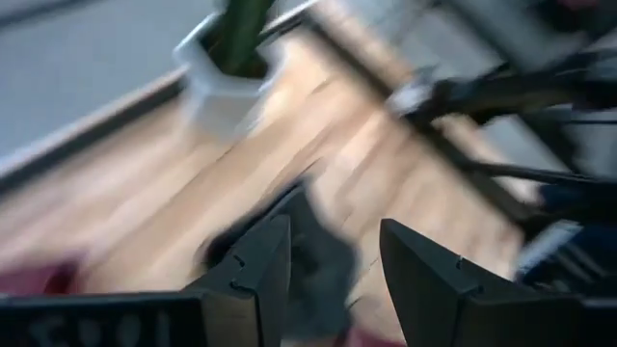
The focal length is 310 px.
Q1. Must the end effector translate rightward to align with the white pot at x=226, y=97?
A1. No

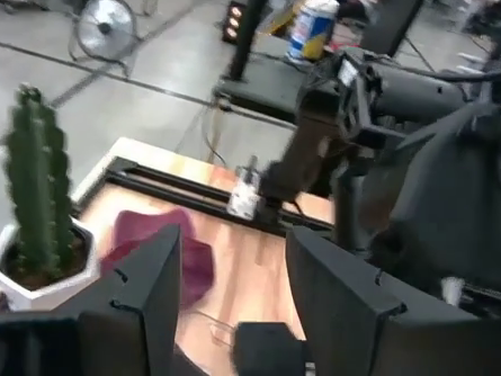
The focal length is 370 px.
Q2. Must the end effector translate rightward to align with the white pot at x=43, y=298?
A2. No

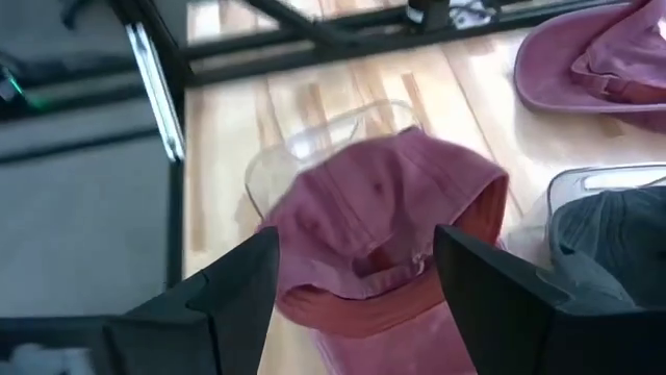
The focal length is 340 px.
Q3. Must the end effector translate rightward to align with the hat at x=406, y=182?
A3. Yes

